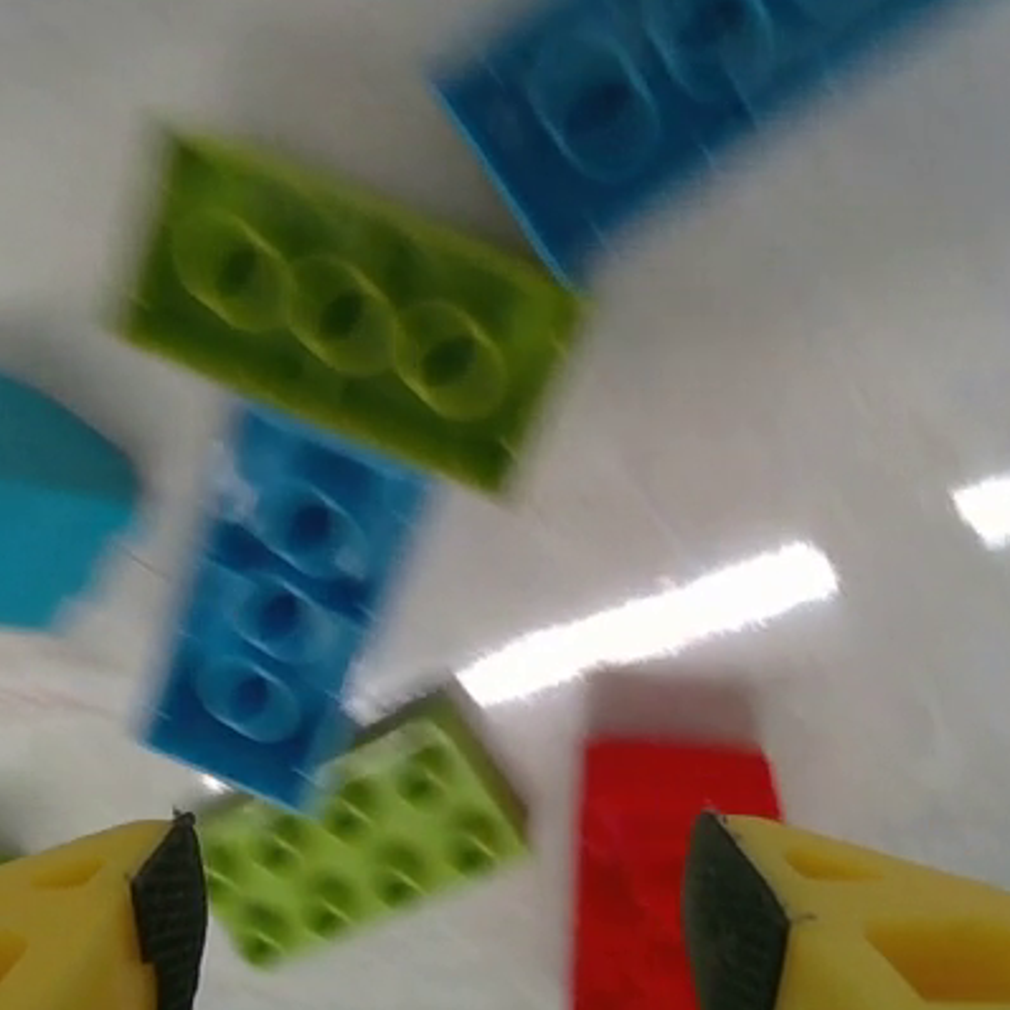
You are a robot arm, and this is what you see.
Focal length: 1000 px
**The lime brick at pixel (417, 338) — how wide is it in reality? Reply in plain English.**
Close to 1.2 inches.

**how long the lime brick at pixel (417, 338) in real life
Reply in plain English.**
Around 2.3 inches long.

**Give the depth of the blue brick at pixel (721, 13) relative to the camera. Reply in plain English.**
Looks like 4.6 inches.

